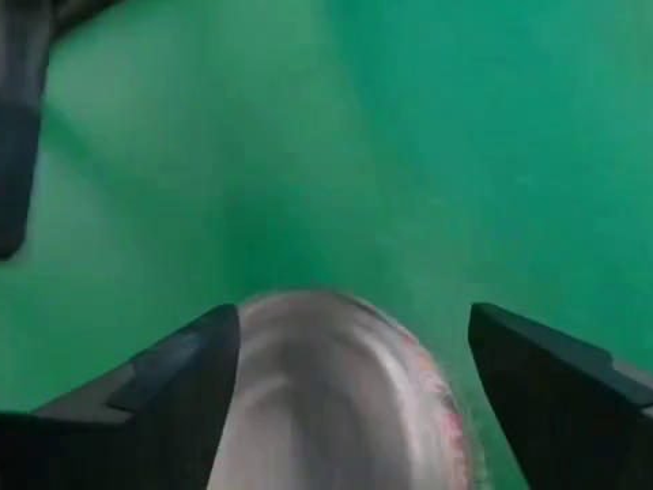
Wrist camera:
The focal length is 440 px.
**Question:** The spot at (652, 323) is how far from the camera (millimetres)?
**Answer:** 119 mm.

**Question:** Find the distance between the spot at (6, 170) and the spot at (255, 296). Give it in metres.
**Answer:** 0.105 m.

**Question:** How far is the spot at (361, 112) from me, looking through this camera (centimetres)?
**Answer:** 20.5 cm.

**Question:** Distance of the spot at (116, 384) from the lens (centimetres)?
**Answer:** 6.5 cm.

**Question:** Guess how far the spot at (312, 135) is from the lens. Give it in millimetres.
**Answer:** 210 mm.

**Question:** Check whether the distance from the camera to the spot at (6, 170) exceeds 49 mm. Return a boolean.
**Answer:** True

